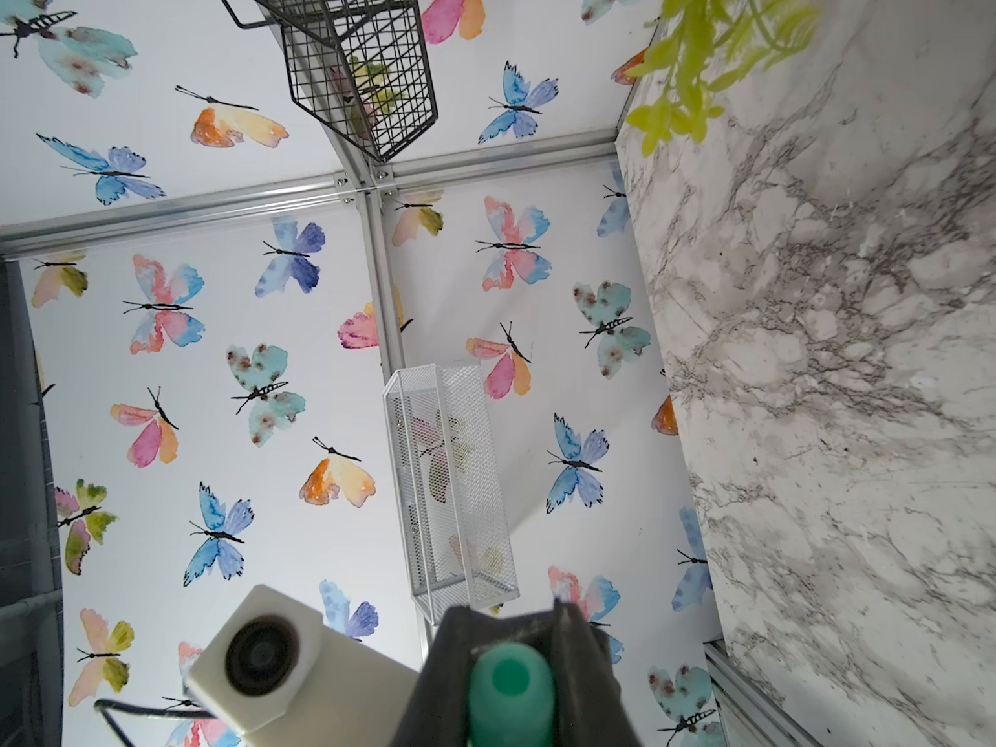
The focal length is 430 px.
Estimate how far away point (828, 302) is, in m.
0.319
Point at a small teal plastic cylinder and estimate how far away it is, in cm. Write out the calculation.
Location: (512, 680)
Opposite edges: (468, 708), (553, 710)
Size in pixels = √((553 - 468)² + (710 - 708)²) = 85 px
Real size ≈ 1.3 cm
Distance from the camera = focal length · real size / size in pixels = 430 · 1.3 / 85 = 6.6 cm
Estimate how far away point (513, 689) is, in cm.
7.0
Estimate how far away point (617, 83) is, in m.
0.587
